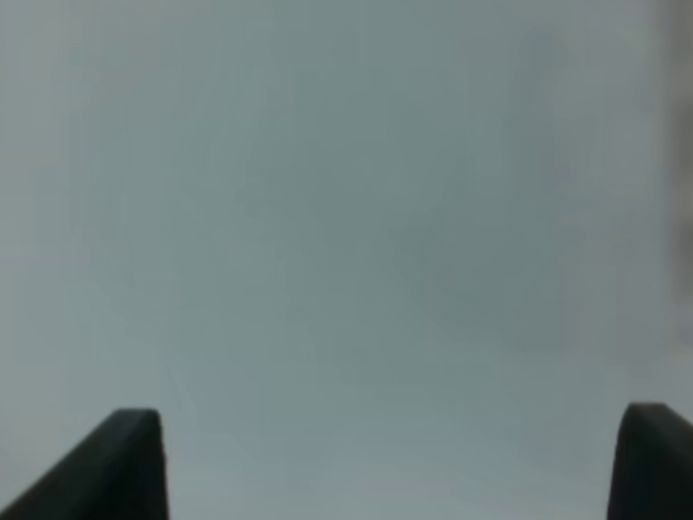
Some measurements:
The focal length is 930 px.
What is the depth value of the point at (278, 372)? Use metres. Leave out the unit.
0.298
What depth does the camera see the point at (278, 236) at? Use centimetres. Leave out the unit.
28.8
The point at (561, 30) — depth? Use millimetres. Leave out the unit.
282
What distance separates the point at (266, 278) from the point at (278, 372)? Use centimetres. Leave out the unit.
3.1
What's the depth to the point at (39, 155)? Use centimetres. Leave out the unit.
27.6
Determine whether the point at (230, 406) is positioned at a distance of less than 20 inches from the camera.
yes
